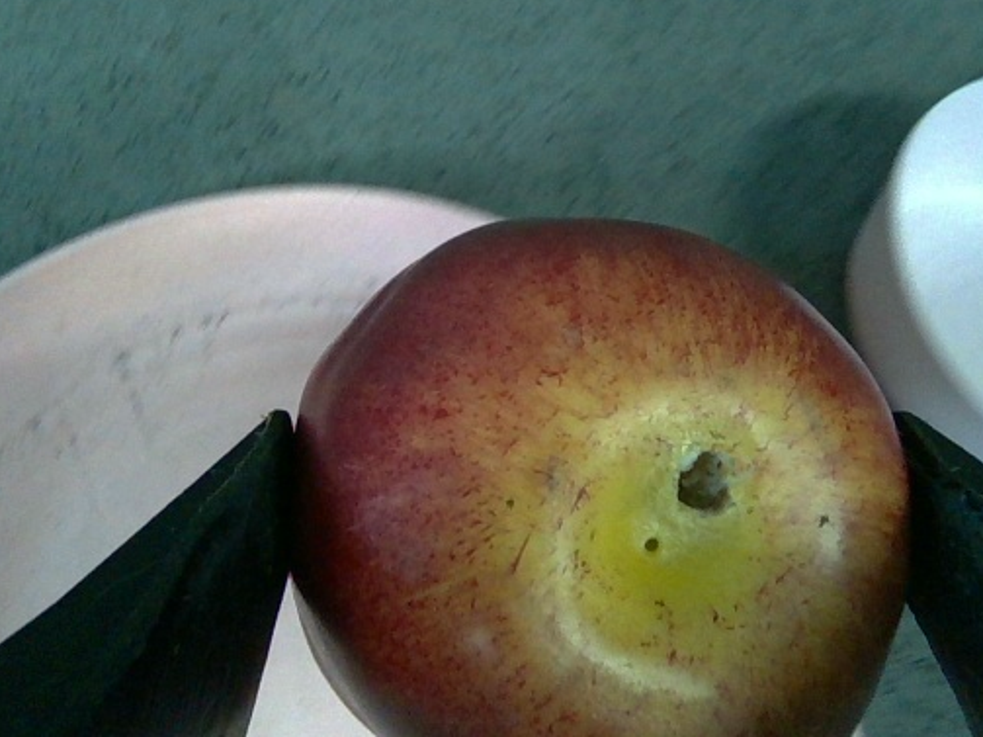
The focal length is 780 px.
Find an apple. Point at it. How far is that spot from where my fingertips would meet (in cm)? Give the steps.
Where the fingertips would meet: at (577, 443), depth ≈ 10.2 cm
Apple: at (602, 497), depth ≈ 7.6 cm
Forward = object depth - fingertip depth = 7.6 - 10.2 = -2.6 cm
Right of the fingertips ≈ 0.0 cm
Down from the fingertips ≈ 0.0 cm
Distance = sqrt(forward^2 + right^2 + down^2) = sqrt((-2.6)^2 + 0.0^2 + 0.0^2) = 2.6 cm
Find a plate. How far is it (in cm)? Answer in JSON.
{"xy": [51, 413], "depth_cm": 18.2}
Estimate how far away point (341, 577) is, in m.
0.079
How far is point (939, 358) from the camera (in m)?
0.173
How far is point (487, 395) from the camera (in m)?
0.078
